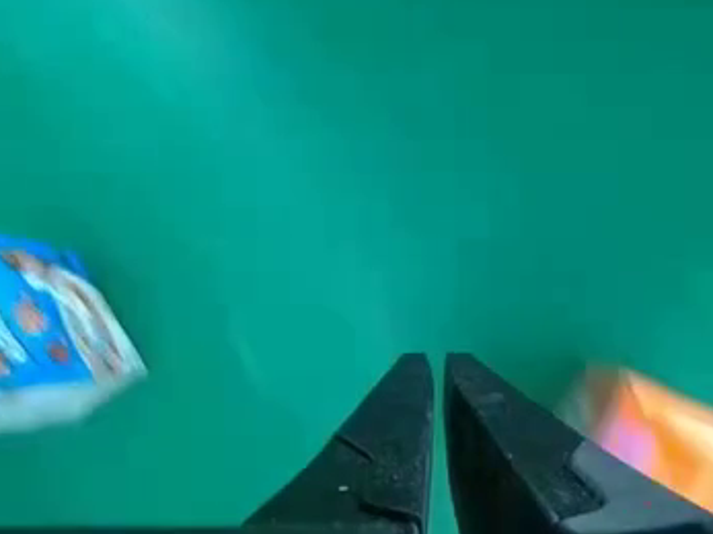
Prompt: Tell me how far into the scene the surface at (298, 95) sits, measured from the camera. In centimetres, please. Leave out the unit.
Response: 32.2

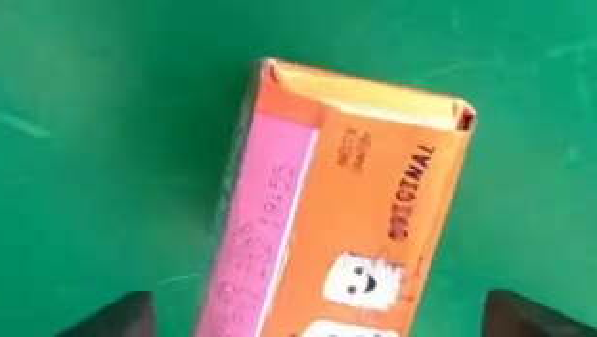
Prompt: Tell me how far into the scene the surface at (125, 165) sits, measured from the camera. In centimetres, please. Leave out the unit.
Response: 23.5

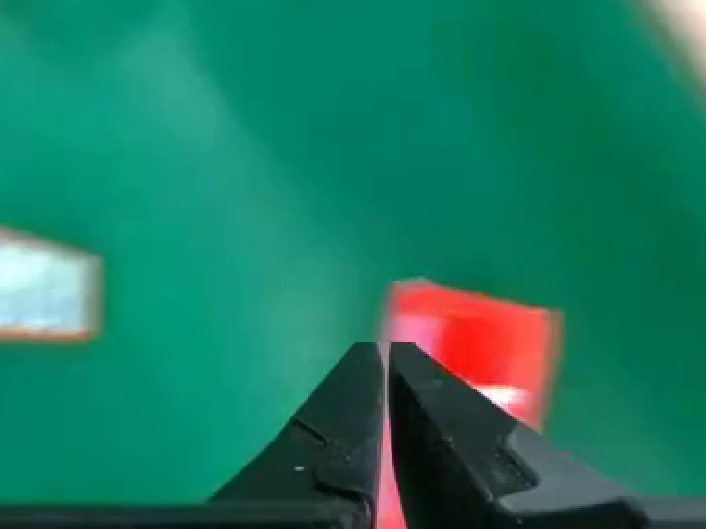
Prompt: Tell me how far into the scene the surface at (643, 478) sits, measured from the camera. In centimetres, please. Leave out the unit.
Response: 26.8

